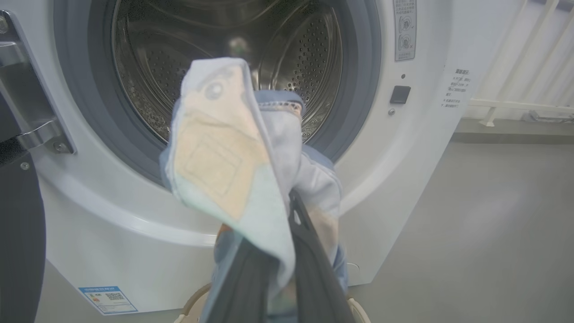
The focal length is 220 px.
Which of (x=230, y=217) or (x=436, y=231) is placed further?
(x=436, y=231)

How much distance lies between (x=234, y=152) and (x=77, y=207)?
31.2 centimetres

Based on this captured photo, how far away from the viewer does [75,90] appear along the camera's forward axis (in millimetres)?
206

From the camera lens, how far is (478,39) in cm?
23.1

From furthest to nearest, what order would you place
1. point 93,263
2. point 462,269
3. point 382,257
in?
point 462,269
point 382,257
point 93,263

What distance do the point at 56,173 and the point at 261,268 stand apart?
0.32m

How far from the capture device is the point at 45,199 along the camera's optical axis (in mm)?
249

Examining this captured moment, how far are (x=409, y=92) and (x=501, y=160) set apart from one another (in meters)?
1.33

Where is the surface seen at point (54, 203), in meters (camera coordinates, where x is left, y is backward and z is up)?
(0.285, -0.254, -0.036)

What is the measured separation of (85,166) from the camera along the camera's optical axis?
25.1 centimetres

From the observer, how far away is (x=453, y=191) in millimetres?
890

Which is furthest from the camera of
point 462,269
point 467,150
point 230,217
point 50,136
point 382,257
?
point 467,150

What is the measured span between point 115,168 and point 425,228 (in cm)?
82.0

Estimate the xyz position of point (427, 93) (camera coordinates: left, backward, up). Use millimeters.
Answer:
(-172, -267, 99)

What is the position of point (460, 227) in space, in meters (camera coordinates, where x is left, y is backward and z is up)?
(-0.581, -0.728, -0.181)

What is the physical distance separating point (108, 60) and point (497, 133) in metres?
1.80

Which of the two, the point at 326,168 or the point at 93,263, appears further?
the point at 93,263

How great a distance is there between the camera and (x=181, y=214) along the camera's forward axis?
317mm

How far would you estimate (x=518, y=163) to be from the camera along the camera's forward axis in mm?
1126

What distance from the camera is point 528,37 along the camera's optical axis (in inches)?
43.47

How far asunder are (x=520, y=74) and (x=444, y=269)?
1.41 metres

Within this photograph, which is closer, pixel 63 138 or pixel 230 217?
pixel 230 217

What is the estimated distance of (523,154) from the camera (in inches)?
48.40
